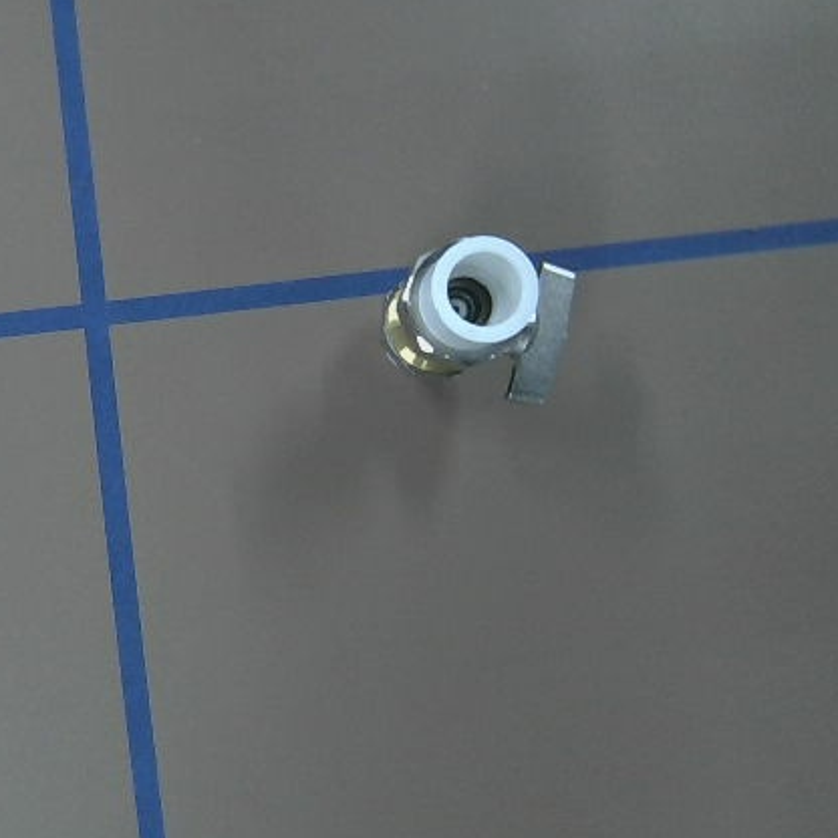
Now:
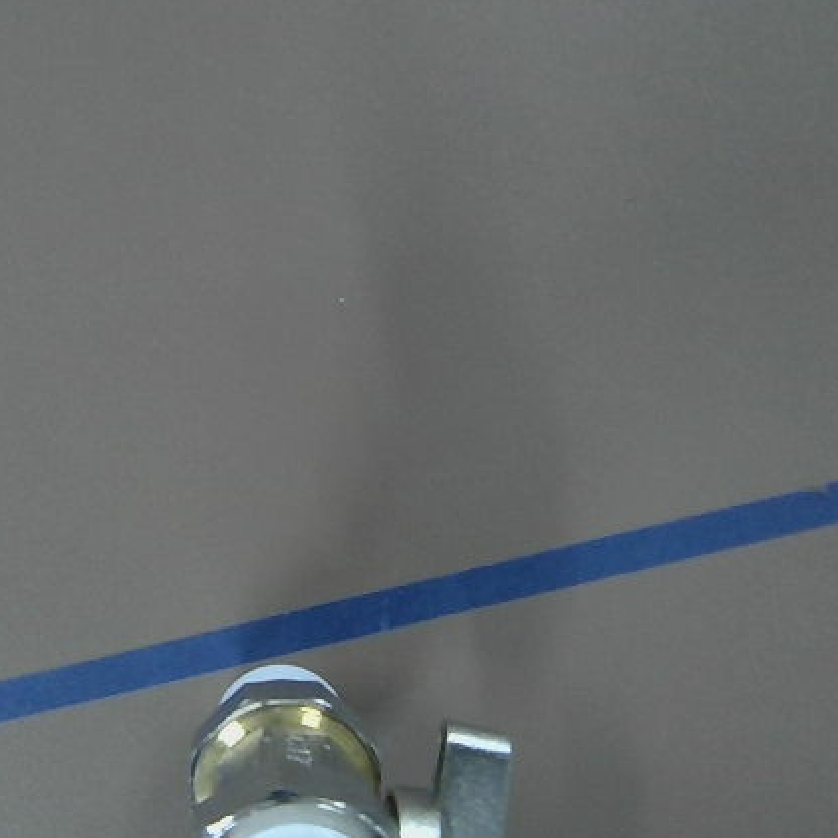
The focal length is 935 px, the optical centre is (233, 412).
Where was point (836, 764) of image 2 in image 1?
[756, 401]
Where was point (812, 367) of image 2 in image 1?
[750, 158]
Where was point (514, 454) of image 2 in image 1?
[575, 186]
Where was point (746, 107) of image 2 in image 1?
[719, 8]
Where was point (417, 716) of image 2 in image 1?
hidden
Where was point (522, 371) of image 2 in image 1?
[583, 138]
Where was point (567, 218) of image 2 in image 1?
[615, 55]
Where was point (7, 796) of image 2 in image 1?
[249, 356]
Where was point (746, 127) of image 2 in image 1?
[719, 19]
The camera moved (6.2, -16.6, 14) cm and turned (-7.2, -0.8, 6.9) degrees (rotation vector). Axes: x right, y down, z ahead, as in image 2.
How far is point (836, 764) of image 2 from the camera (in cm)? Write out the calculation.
Match in image 1: (756, 401)
Lens distortion: small
With the camera's turn undone = (756, 401) rotated by (7.2, 0.8, -6.9) degrees = (768, 217)
Disparity in y = 217 - 764 = -547 px
Pixels from centre = 217 - 412 = -195 px
Depth = (focal length · move down - pixels from centre · move ahead) / disparity = (935 · (-16.6) - (-195) · 14) / (-547) = (-15521 - (-2730)) / (-547) = -12791 / (-547) = 23.4 cm
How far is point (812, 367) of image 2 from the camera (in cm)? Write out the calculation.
Match in image 1: (750, 158)
Lens distortion: small
With the camera's turn undone = (750, 158) rotated by (7.2, 0.8, -6.9) degrees = (749, -42)
Disparity in y = -42 - 367 = -409 px
Pixels from centre = -42 - 412 = -454 px
Depth = (focal length · move down - pixels from centre · move ahead) / disparity = (935 · (-16.6) - (-454) · 14) / (-409) = (-15521 - (-6356)) / (-409) = -9165 / (-409) = 22.4 cm
